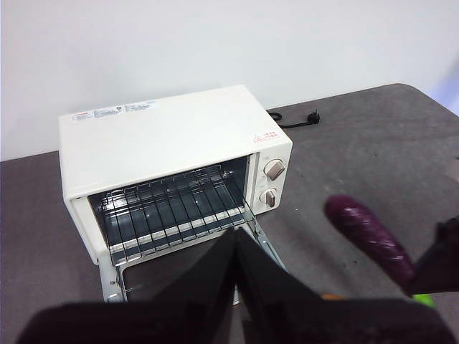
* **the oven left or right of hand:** Left.
